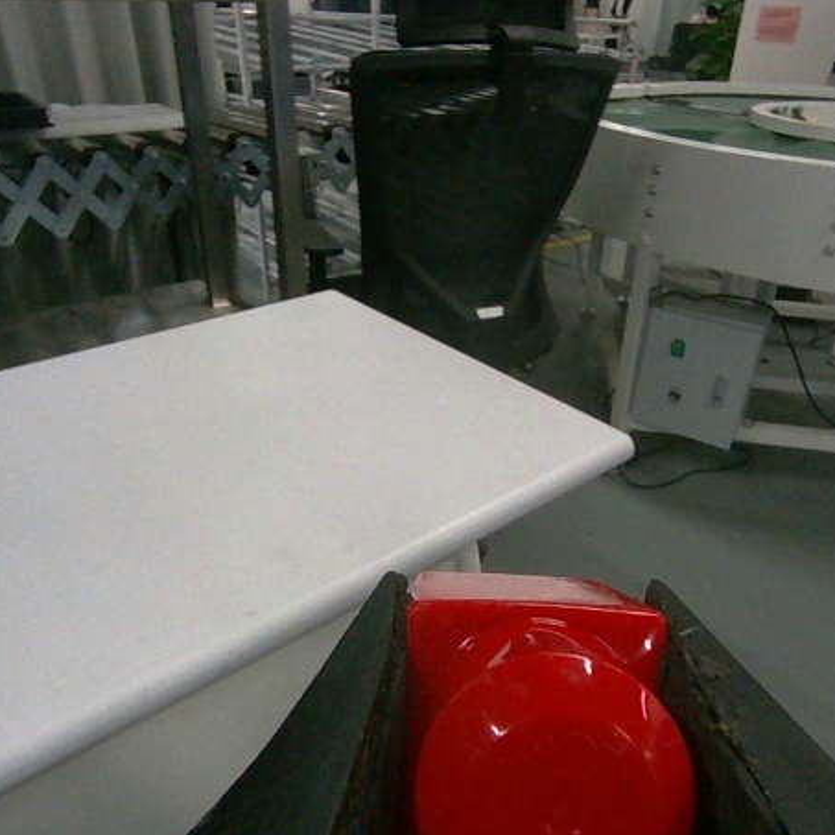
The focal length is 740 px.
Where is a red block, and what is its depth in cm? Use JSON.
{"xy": [548, 758], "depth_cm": 6.8}
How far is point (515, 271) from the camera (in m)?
1.504
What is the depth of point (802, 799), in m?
0.064
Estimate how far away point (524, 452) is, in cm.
64.4
